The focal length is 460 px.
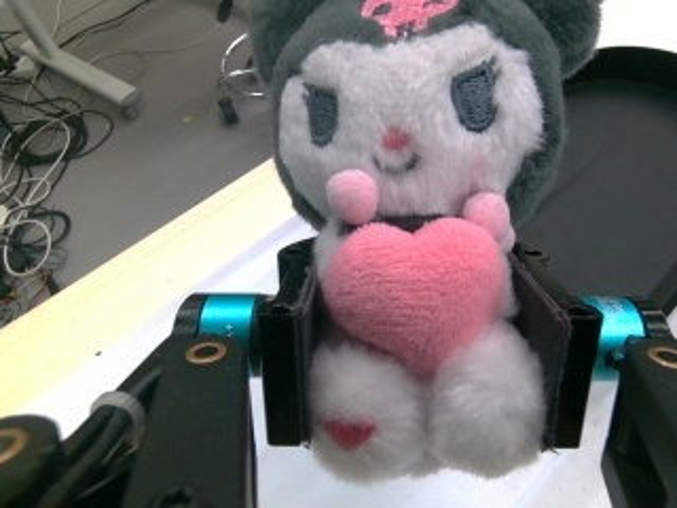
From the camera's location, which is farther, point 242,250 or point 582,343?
point 242,250

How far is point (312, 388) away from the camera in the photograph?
0.078 m

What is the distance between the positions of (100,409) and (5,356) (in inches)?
11.33

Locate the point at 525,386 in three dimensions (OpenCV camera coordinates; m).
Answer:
(0.030, 0.021, 0.071)

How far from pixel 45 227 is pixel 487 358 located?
4.305 ft

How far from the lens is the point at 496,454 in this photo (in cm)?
6.8

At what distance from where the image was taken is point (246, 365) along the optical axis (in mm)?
70

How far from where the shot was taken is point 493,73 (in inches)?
2.94

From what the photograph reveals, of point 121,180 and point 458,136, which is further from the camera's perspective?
point 121,180

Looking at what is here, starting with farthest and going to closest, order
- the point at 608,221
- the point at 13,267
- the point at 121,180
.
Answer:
the point at 121,180 → the point at 13,267 → the point at 608,221

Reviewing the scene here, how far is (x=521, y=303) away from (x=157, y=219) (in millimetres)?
1189

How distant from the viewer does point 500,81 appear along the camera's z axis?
75 millimetres

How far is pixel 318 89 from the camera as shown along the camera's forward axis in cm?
7.9

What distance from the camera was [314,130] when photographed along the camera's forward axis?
0.080 m

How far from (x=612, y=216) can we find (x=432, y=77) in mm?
265

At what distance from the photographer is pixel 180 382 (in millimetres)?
65

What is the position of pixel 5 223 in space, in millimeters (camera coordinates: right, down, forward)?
(-813, -75, 1156)

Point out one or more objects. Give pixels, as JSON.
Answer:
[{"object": "plush toy", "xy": [413, 225]}]
